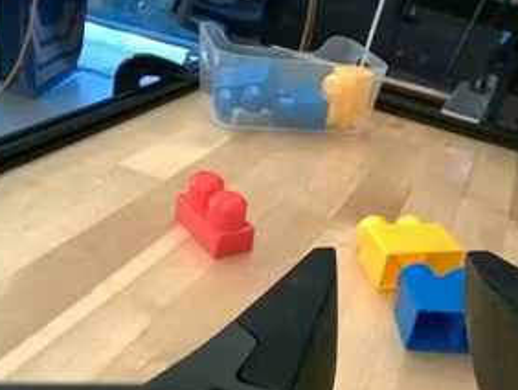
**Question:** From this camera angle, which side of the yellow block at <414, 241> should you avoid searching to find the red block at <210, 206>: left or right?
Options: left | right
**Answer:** right

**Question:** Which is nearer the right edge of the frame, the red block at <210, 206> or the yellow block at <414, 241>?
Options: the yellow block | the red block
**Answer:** the yellow block

